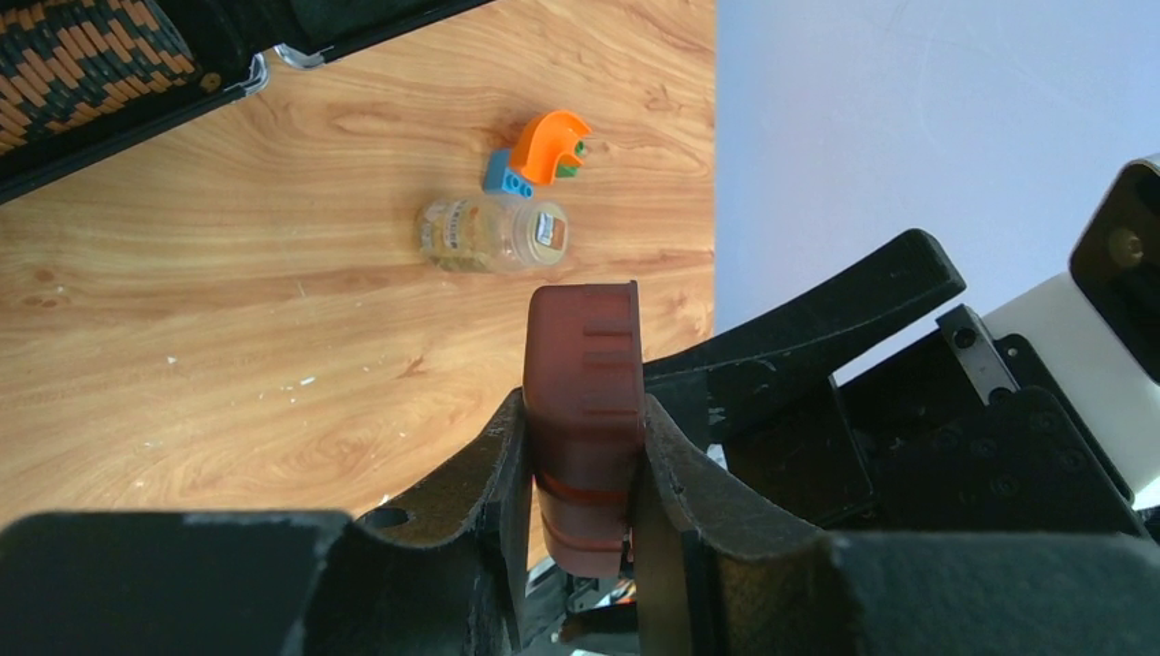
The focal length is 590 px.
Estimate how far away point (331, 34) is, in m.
0.272
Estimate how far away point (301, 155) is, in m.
0.323
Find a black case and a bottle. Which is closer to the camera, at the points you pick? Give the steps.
Black case: at (316, 30), depth ≈ 27.2 cm
Bottle: at (484, 233), depth ≈ 35.6 cm
Comparison: 27.2 < 35.6
Closer to the camera: black case
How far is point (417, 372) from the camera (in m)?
0.402
